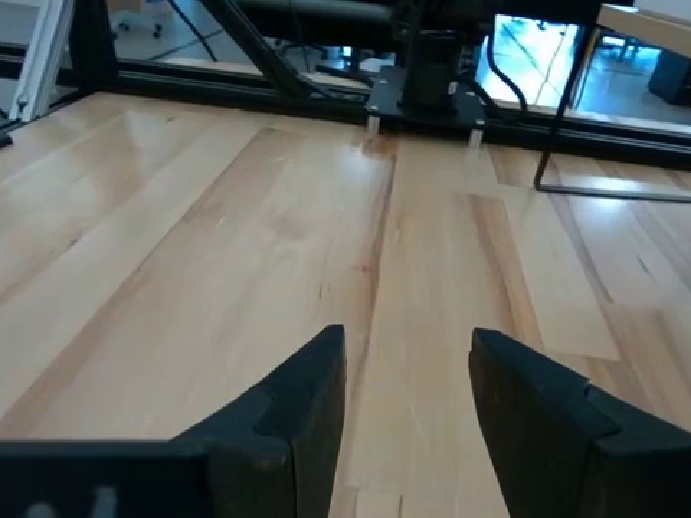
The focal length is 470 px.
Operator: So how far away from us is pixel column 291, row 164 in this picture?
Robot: Around 405 mm.
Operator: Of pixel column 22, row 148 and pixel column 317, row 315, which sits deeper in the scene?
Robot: Pixel column 22, row 148.
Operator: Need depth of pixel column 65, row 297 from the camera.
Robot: Around 250 mm.
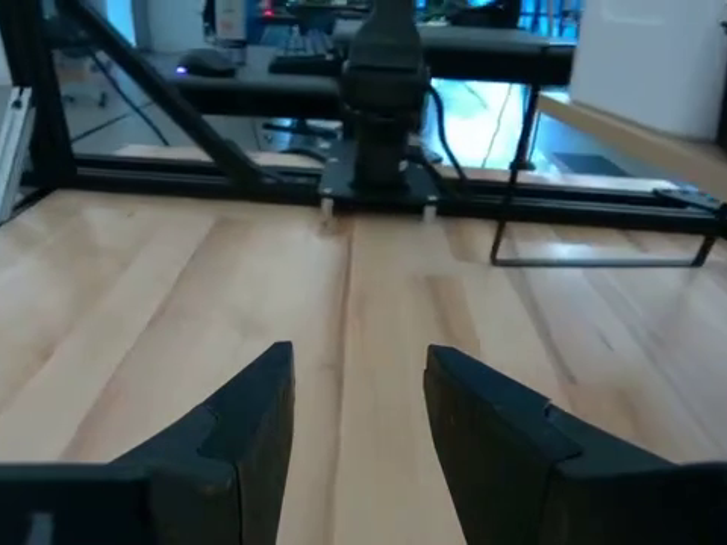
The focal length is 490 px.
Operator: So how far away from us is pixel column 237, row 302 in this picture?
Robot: Around 361 mm.
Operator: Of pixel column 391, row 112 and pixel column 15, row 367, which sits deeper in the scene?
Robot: Pixel column 391, row 112.
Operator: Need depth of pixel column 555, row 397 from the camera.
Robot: Around 307 mm.
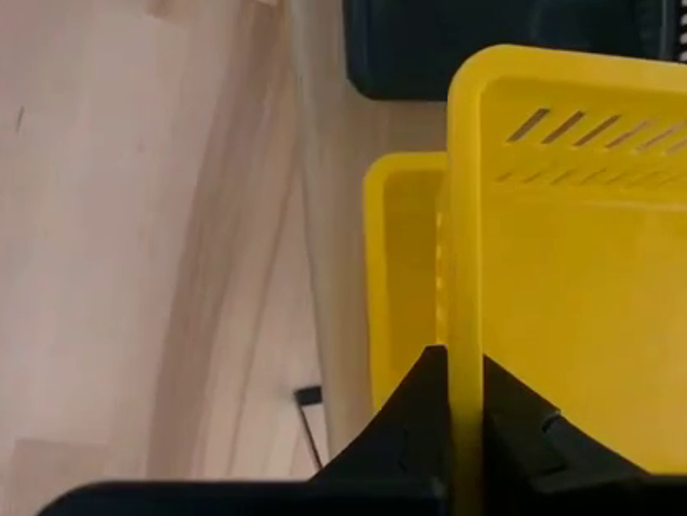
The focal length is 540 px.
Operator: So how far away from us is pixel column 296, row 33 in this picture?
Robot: Around 182 mm.
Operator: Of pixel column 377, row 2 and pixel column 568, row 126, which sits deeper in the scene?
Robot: Pixel column 377, row 2.
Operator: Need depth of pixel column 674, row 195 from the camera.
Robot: Around 160 mm.
